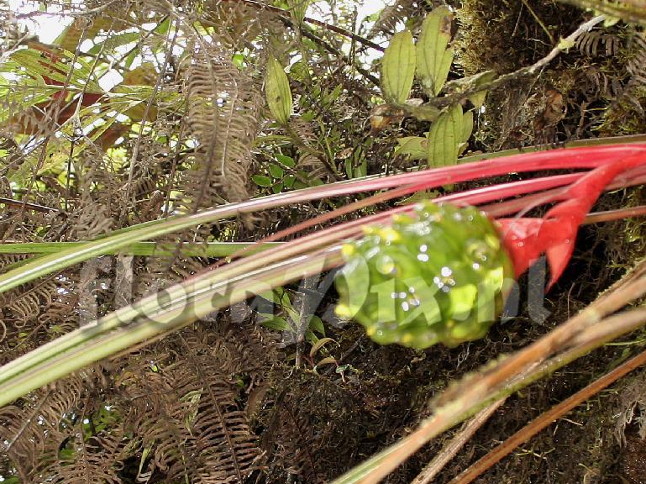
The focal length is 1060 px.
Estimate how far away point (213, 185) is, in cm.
49.3
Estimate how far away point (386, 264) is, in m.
0.346
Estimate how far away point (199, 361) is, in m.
0.506
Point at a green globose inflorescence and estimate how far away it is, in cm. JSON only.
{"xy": [426, 277], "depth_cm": 34.8}
